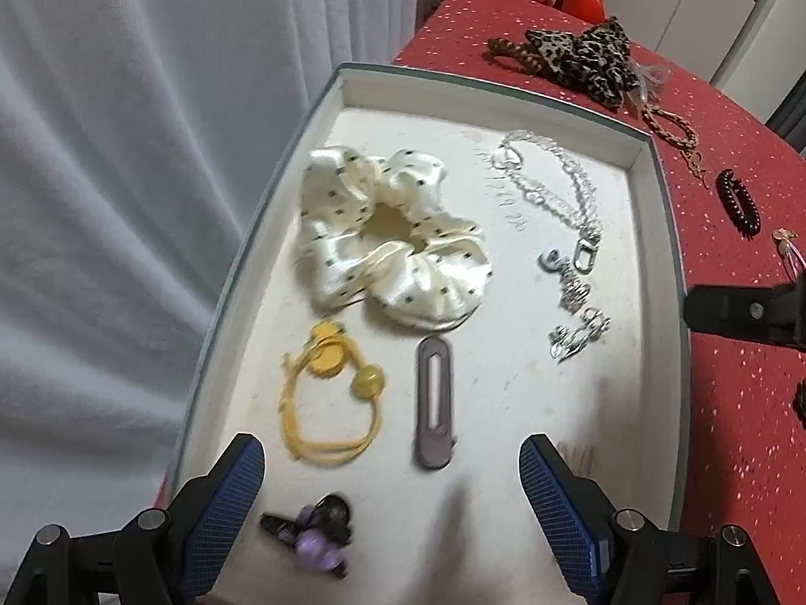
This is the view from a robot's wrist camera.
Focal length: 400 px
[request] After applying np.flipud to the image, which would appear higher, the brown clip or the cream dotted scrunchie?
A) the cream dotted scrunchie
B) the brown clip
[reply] B
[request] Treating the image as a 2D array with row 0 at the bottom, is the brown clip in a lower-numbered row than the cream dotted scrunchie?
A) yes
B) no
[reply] A
